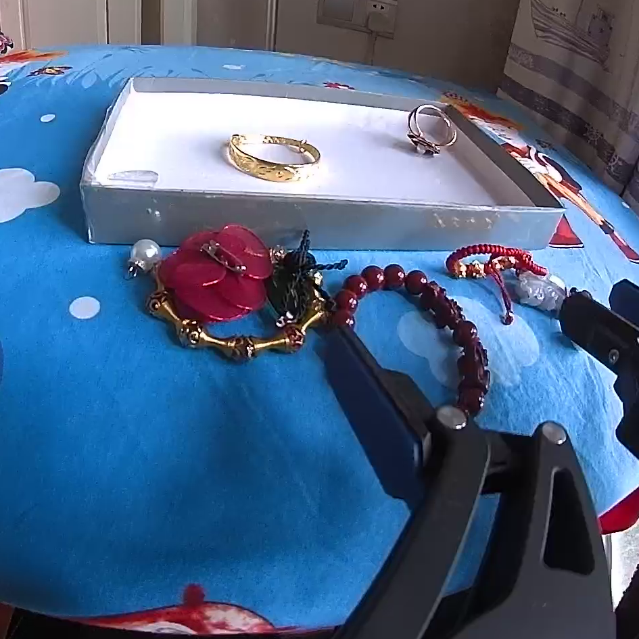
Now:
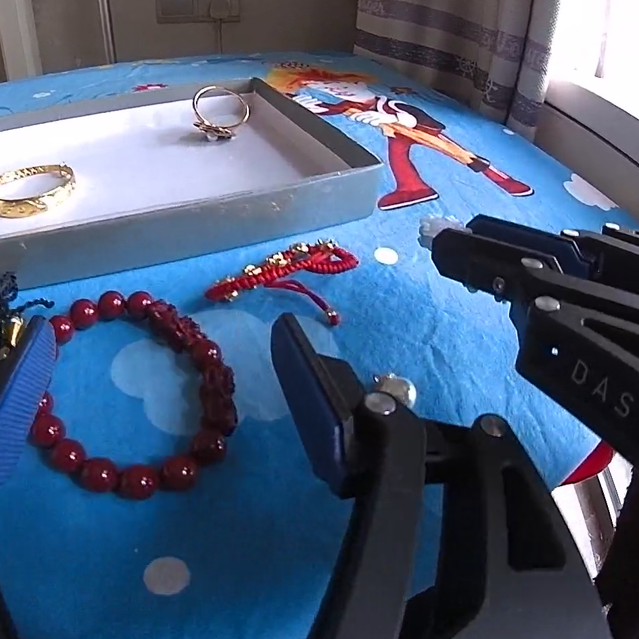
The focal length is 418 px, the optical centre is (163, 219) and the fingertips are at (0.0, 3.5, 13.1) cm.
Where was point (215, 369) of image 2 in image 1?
[476, 344]
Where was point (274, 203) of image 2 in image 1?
[485, 220]
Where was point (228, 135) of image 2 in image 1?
[435, 151]
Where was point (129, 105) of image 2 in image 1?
[346, 101]
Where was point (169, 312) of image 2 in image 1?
[441, 293]
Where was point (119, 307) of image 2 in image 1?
[400, 280]
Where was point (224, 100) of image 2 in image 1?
[437, 120]
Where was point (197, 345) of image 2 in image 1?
[462, 324]
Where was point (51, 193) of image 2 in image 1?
[304, 166]
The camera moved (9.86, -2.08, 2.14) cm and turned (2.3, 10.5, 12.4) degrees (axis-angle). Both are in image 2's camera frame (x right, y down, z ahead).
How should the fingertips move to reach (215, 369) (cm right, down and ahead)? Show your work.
Same point in image 1: (476, 344)
Lens distortion: too large to triangulate
Depth ≈ 13.5 cm
Right of the camera ≈ 1.8 cm
Down from the camera ≈ 5.1 cm
Offset = (right, down, depth) − fingertips = (1.8, 5.1, 13.5) − (0.0, 3.5, 13.1) = (1.8, 1.6, 0.4) cm
Would closing now pinch that exact spot? maybe
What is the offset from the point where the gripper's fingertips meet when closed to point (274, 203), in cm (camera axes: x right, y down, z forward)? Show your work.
Same point in image 1: (485, 220)
Lens distortion: too large to triangulate
Depth ≈ 18.8 cm
Right of the camera = (x − centre x) × depth / focal length = (274 − 163) × 18.8 / 418 = 5.0 cm
Down from the camera = (y − centre y) × depth / focal length = (203 − 219) × 18.8 / 418 = -0.7 cm
Offset = (right, down, depth) − fingertips = (5.0, -0.7, 18.8) − (0.0, 3.5, 13.1) = (5.0, -4.2, 5.7) cm
Would closing now pinch that exact spot? no
